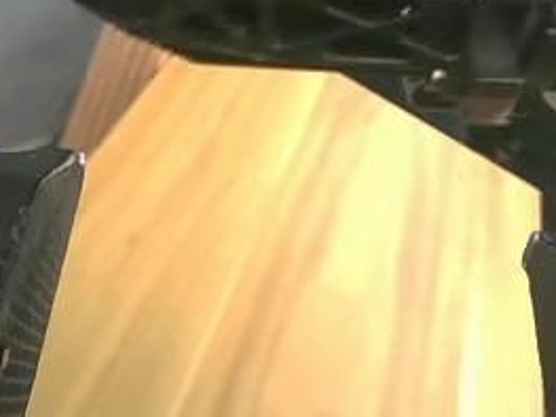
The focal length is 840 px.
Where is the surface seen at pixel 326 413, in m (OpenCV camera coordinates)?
(0.022, 0.095, 0.391)

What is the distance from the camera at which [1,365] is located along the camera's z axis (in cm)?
6.8

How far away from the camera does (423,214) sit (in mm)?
508

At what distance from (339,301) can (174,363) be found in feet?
0.324

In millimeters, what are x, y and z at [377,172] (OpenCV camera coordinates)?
(62, -22, 525)

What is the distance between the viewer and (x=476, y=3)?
0.141 meters

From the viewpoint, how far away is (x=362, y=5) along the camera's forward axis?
0.448 ft

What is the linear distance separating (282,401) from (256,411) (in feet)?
0.047

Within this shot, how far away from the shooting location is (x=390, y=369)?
1.368 ft

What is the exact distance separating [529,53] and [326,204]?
1.119 feet

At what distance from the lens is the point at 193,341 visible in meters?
0.397

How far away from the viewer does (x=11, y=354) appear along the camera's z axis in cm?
7.2

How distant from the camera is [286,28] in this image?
0.138 m

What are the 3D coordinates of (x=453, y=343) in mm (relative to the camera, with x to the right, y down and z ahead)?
(91, 70, 440)

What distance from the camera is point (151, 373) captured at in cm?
37.7

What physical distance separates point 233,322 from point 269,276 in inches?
1.56
